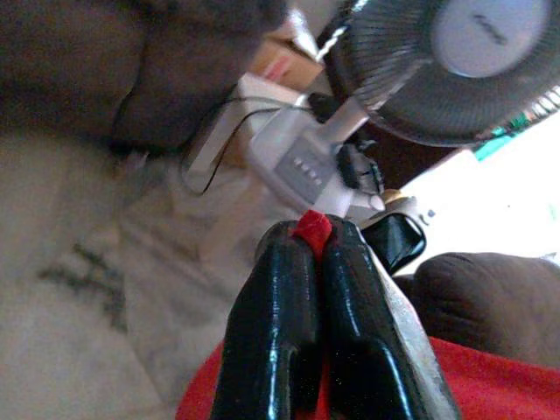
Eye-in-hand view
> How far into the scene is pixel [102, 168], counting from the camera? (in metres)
approximately 0.879 meters
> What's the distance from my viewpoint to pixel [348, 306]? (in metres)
approximately 0.060 meters
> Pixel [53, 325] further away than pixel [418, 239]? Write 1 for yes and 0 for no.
0
